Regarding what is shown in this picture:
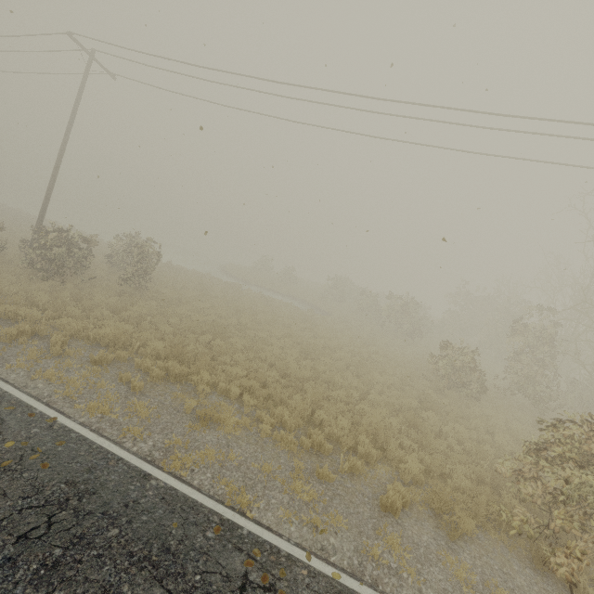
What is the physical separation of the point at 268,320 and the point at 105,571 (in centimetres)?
1357

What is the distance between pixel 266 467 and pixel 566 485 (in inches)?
222

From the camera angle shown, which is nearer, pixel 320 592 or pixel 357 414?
pixel 320 592

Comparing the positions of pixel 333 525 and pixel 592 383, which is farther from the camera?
pixel 592 383

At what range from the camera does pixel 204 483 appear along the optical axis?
227 inches

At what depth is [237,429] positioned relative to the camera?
752 cm

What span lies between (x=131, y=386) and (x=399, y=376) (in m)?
11.9

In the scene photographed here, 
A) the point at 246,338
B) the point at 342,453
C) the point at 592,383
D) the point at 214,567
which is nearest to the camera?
the point at 214,567

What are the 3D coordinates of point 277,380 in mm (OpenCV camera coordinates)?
(-741, 3118, 11023)

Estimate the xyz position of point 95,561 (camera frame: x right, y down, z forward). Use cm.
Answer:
(-264, 347, 388)

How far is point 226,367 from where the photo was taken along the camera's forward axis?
1064 centimetres

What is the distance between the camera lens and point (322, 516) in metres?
5.79

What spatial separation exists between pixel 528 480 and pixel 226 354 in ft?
33.3

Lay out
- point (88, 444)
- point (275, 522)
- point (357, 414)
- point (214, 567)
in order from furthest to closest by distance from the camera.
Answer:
point (357, 414), point (88, 444), point (275, 522), point (214, 567)

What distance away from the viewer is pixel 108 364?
8.95 m

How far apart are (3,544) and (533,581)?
8738 millimetres

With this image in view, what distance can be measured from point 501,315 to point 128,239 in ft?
97.0

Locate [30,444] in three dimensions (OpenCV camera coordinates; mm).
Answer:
(-4812, 2653, 5355)

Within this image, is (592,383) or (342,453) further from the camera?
(592,383)

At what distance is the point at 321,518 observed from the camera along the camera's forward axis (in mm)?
5738

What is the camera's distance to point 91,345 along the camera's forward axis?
977 centimetres

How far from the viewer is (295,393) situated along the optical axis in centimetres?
1063
